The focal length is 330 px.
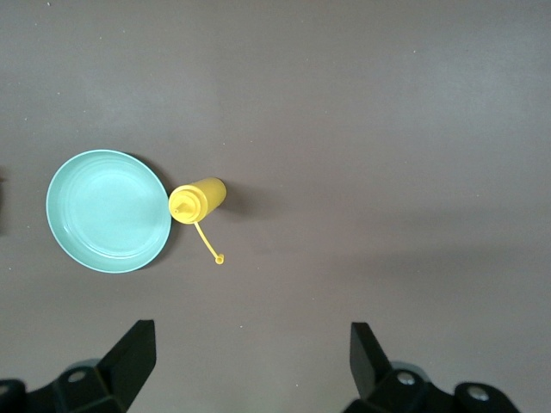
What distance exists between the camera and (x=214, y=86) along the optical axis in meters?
0.505

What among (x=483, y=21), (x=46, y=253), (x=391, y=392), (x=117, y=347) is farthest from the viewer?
(x=46, y=253)

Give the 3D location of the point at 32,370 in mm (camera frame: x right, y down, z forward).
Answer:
(-450, 298, 605)

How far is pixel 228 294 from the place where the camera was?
1.863 ft

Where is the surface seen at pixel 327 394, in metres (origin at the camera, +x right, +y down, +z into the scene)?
(0.091, 0.339, 0.601)

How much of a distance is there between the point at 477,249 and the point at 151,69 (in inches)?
23.20

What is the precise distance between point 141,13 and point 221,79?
0.150 m

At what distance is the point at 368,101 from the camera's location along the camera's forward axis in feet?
1.653

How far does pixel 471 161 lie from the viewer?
0.516 meters

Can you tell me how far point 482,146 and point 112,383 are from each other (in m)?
0.568

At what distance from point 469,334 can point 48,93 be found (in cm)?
79.7

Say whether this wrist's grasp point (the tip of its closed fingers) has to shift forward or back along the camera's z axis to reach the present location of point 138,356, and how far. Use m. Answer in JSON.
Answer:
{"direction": "back", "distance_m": 0.032}

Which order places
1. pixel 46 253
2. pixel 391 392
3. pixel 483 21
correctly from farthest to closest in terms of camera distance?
pixel 46 253
pixel 483 21
pixel 391 392

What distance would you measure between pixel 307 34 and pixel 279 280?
0.386 m

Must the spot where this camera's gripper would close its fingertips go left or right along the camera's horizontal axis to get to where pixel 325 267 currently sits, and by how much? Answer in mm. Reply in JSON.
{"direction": "right", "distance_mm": 89}

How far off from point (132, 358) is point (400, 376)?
0.097 metres

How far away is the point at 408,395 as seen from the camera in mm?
96

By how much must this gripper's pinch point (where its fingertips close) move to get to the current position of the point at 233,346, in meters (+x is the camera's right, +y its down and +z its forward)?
(-0.067, 0.185, 0.423)

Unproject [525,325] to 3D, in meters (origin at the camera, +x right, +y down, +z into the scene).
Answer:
(0.424, 0.202, 0.564)

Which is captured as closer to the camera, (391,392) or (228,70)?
(391,392)

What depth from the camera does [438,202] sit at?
52.9 centimetres

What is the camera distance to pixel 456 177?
1.710ft

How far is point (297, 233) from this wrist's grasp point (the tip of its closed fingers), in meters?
0.382

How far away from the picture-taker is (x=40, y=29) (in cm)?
49.7

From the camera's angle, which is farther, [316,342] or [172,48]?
[316,342]

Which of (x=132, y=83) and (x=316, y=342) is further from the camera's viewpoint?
(x=316, y=342)

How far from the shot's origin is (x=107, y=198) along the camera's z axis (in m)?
0.535
